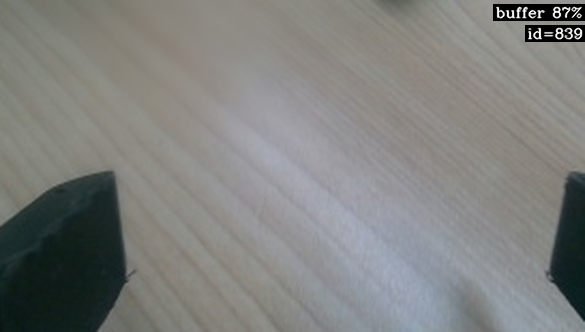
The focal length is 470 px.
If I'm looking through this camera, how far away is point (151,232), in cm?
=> around 14.5 cm
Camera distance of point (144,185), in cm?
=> around 15.3 cm
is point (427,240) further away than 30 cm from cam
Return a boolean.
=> false
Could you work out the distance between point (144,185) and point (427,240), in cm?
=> around 9.1 cm
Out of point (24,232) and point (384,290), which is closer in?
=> point (24,232)
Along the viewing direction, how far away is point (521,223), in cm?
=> around 13.7 cm
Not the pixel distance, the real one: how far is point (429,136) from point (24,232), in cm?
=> around 12.1 cm
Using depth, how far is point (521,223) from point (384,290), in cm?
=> around 4.6 cm
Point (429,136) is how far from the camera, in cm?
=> around 15.3 cm
